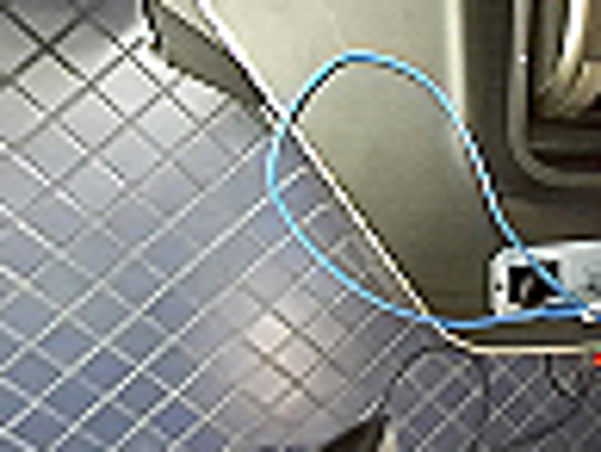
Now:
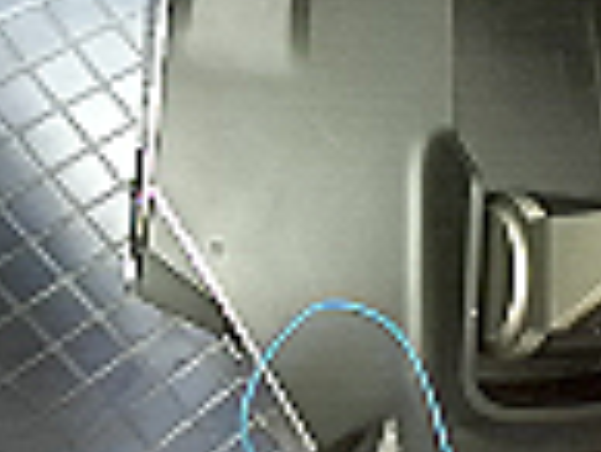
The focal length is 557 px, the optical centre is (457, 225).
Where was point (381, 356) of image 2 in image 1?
[418, 116]
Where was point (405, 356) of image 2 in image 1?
[447, 116]
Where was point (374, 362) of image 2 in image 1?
[413, 123]
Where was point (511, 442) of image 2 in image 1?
[568, 212]
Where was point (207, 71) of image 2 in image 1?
out of view
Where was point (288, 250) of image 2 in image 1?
out of view
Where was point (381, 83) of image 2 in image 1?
out of view
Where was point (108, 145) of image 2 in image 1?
out of view
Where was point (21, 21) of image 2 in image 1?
out of view
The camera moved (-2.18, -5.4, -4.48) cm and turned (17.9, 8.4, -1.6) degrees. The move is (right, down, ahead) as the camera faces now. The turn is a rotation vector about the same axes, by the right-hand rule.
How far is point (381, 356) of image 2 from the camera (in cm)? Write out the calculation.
In image 1: (418, 116)
Lens distortion: small
Corrected for the turn = (418, 116) rotated by (-17.9, -8.4, 1.6) degrees = (335, 289)
Parallax in y = 289 - 356 = -67 px
Pixels from centre = 289 - 225 = 64 px
Depth = (focal length * move down - pixels from centre * move ahead) / parallax = (557 * (-5.4) - 64 * (-4.48)) / (-67) = (-3007.8 - (-286.72)) / (-67) = -2721.08 / (-67) = 40.6 cm
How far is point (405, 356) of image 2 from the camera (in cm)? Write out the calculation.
In image 1: (447, 116)
Lens distortion: small
Corrected for the turn = (447, 116) rotated by (-17.9, -8.4, 1.6) degrees = (365, 290)
Parallax in y = 290 - 356 = -66 px
Pixels from centre = 290 - 225 = 65 px
Depth = (focal length * move down - pixels from centre * move ahead) / parallax = (557 * (-5.4) - 65 * (-4.48)) / (-66) = (-3007.8 - (-291.2)) / (-66) = -2716.6 / (-66) = 41.2 cm
